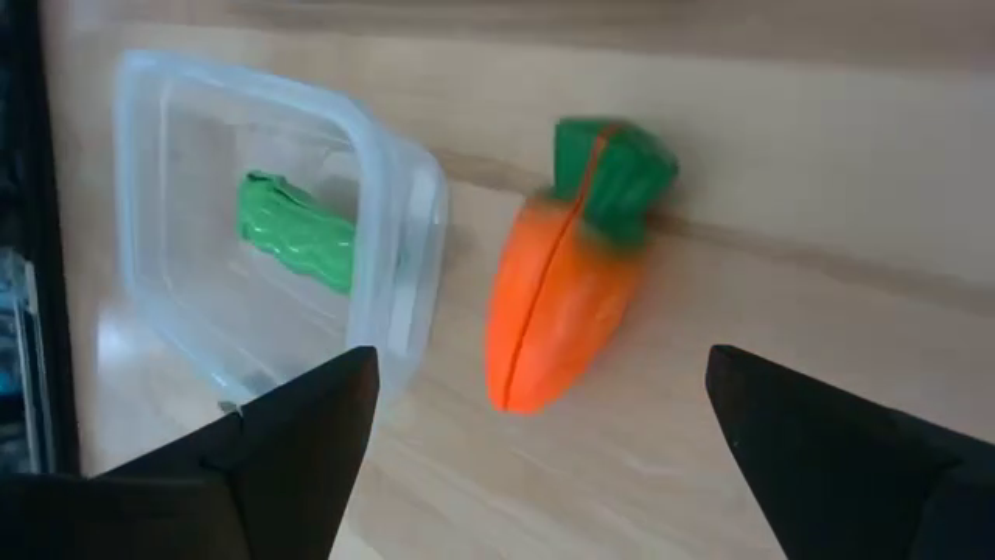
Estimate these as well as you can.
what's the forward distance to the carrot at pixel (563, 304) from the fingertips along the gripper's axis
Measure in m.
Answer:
That'd be 0.020 m.
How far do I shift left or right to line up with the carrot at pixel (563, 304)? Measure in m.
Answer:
0.005 m right, roughly.
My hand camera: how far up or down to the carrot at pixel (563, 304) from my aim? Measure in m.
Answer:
That's 0.008 m up, gripper frame.
